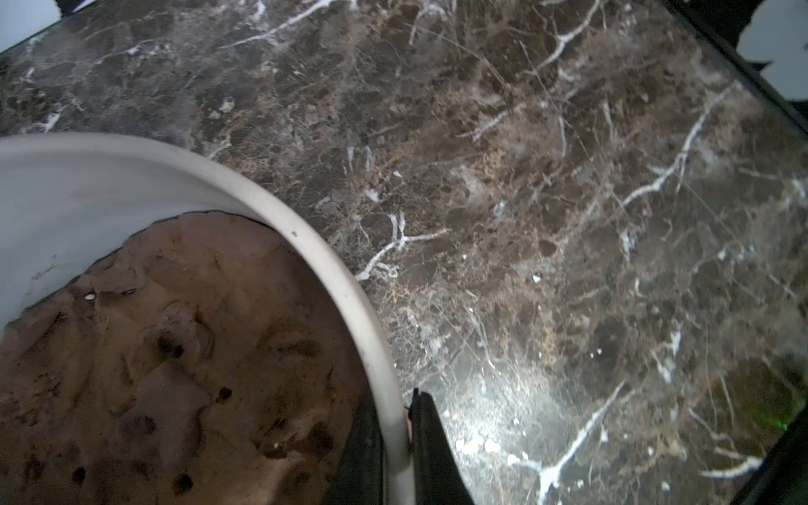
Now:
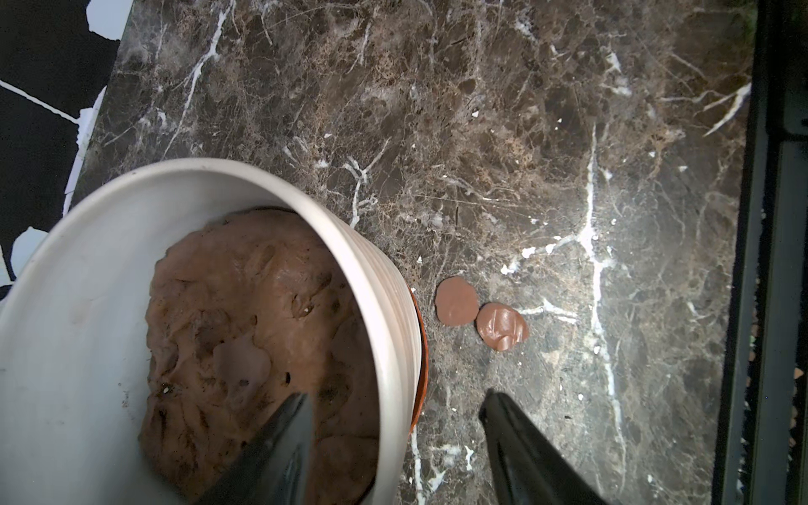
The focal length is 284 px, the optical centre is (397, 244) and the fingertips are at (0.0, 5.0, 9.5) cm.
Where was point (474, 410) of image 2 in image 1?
out of view
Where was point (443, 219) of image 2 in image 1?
[440, 348]
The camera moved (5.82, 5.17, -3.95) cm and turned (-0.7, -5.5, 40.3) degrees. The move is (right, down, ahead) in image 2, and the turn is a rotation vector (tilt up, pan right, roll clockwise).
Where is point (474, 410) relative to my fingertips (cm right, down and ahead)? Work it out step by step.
Match in image 1: out of view, so can't triangulate
Estimated depth ~ 25.2 cm
Right of the camera ~ 6.9 cm
Down from the camera ~ 13.8 cm
Offset = (right, down, depth) - fingertips = (6.9, 13.8, 25.2) - (0.0, 5.0, 9.5) = (6.9, 8.8, 15.7) cm
Would the fingertips close on that exact spot? no
